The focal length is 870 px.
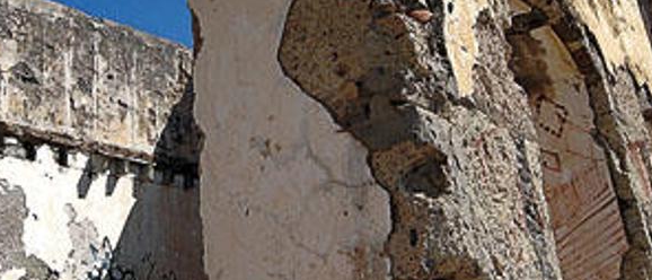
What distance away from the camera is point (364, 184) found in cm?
215

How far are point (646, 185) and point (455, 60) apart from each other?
2167 mm

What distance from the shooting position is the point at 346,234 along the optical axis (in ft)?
7.01

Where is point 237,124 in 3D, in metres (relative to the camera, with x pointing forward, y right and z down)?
(2.36, -0.24, -0.04)

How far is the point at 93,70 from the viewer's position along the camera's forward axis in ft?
17.0

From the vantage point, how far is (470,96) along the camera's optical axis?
8.35ft

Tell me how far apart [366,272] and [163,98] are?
3814mm

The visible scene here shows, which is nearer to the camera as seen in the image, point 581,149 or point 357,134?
point 357,134

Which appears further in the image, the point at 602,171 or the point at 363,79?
the point at 602,171

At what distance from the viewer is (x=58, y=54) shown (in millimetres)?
5003

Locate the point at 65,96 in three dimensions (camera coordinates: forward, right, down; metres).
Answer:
(4.95, -1.51, -0.25)

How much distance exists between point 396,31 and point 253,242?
66 cm

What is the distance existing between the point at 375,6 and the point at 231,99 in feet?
1.53

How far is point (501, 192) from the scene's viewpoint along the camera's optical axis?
2501mm

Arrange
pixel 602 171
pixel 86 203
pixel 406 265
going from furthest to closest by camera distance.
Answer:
pixel 86 203
pixel 602 171
pixel 406 265

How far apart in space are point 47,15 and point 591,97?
3.03 m

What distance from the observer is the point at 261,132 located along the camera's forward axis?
2.32 m

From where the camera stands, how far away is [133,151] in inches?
210

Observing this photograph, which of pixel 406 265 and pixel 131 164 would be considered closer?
pixel 406 265

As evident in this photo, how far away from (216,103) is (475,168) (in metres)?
0.73

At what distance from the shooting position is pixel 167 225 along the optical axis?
547 cm

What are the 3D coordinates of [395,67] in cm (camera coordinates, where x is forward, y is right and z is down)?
(224, 17, -18)

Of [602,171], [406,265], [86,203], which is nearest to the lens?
[406,265]
